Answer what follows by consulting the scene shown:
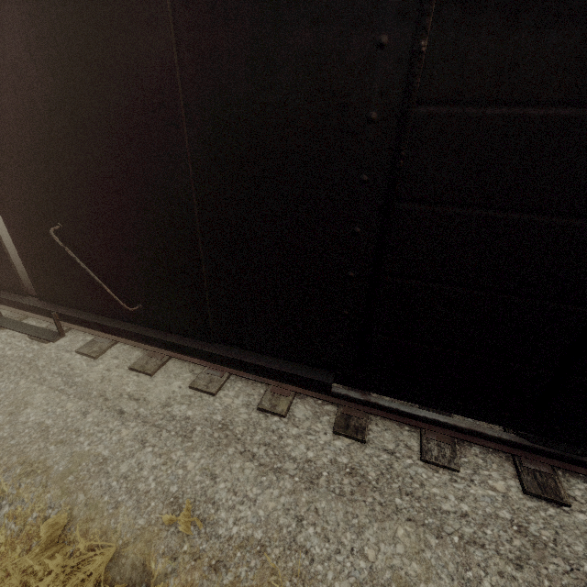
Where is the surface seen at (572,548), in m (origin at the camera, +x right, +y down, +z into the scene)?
(2.51, 2.30, 2.64)

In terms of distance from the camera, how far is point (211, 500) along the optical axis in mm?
2990

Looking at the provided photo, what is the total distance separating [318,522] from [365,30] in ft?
12.5

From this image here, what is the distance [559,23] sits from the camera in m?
1.31

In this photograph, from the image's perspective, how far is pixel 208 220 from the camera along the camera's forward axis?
2.34 metres

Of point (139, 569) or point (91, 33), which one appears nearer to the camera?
point (91, 33)

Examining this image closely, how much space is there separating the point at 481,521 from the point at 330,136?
3.67 metres

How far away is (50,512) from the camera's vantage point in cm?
297

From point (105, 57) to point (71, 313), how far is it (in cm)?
262

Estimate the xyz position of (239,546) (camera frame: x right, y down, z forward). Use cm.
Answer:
(-49, 231, 269)

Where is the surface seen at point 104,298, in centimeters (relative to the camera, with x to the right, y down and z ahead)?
(-205, 5, 317)

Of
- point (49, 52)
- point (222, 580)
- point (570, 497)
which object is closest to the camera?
point (49, 52)

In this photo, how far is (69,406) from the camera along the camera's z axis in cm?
391

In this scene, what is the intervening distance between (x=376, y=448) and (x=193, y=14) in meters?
4.10

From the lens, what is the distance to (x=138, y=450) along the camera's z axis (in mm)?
3416

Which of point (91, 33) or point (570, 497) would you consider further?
point (570, 497)

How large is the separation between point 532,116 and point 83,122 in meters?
2.96

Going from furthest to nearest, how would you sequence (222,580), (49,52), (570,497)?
(570,497)
(222,580)
(49,52)

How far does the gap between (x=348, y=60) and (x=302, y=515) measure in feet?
12.1

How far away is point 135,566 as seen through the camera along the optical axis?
2645mm

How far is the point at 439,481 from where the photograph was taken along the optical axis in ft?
10.1

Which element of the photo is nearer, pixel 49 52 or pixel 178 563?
pixel 49 52

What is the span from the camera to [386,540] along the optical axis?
8.98 ft
